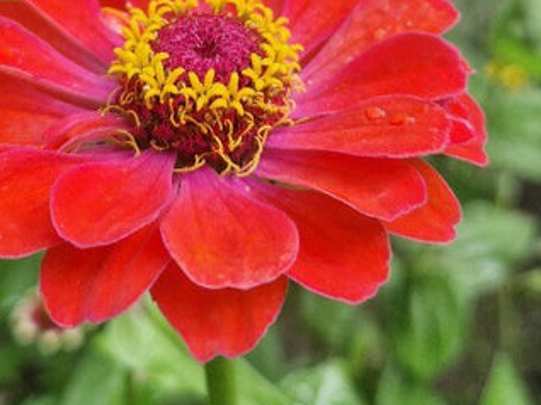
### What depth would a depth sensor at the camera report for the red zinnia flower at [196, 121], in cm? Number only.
22.2

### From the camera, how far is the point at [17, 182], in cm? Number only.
20.5

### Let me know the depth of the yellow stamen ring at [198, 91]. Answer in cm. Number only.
22.2

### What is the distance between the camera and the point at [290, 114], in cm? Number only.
23.3

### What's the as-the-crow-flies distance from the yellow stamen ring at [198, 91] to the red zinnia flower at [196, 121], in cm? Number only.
0.4

